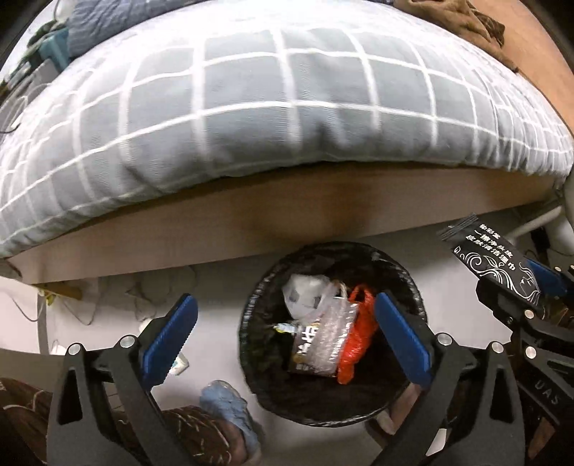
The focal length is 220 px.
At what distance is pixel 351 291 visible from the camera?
0.401m

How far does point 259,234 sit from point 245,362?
0.175 meters

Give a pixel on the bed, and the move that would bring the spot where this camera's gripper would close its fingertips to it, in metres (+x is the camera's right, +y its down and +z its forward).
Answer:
(272, 118), offset (-0.006, -0.094, -0.030)

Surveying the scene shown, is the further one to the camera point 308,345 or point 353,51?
point 308,345

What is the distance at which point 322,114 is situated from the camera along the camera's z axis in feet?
0.339

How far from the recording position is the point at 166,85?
0.294 ft

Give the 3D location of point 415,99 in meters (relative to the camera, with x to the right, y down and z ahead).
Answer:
(0.082, -0.085, 0.101)

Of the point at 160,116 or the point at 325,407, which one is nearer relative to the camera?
the point at 160,116

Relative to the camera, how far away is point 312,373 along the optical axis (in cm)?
35.8

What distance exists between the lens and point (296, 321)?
1.194 ft

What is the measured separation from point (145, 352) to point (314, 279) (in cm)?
32.6

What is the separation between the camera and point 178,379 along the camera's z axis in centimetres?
45.0

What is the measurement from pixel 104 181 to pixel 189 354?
0.529 m

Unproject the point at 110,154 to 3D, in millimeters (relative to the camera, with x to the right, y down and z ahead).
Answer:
(-106, -49, 96)

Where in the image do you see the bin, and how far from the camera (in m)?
(413,287), 0.289 m

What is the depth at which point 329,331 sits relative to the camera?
371 millimetres

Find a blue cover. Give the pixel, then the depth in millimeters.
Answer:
[229,405], 392 millimeters

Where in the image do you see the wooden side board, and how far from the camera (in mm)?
[251, 214], 208 mm

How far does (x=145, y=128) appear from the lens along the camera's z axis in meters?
0.093

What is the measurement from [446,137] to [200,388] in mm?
667

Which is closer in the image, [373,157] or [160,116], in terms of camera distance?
[160,116]
